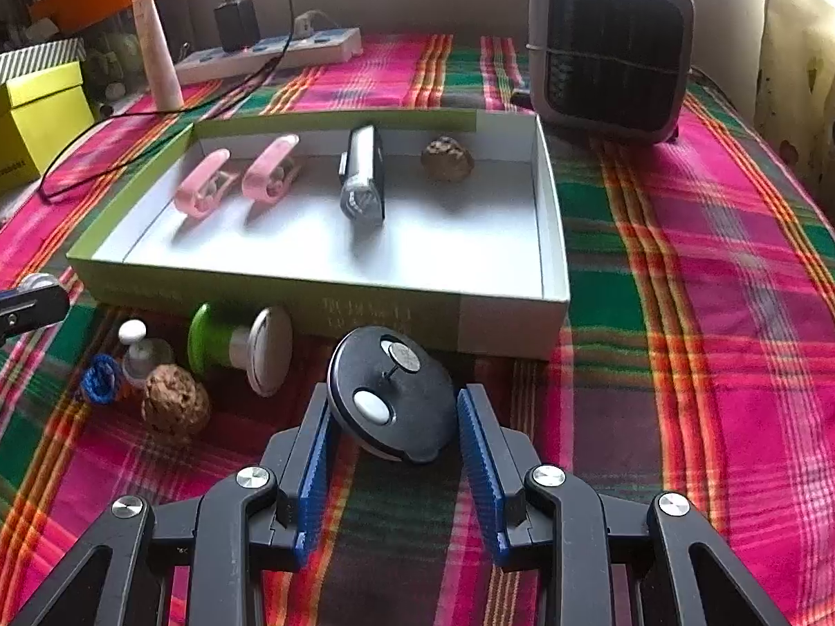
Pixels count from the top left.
How wide is the walnut at pixel (x=448, y=158), for grasping purposes, in m? Leave out the unit.

0.029

Between the black-and-silver cylinder at pixel (x=364, y=178) and the green-and-white spool at pixel (x=232, y=344), which is further from where the shot was taken?

black-and-silver cylinder

how far apart the green-and-white spool at pixel (x=232, y=344) and the grey heater at pixel (x=613, y=46)
(in m) Leave out the unit.

0.281

distance from camera to the power strip at pixel (x=267, y=57), in m? Leave out the unit.

0.433

closer to camera: the small white bottle at pixel (x=139, y=354) or the grey heater at pixel (x=613, y=46)?

small white bottle

Do you think the walnut at pixel (x=448, y=158) or the cream tube at pixel (x=160, y=53) is closer to the camera?

walnut

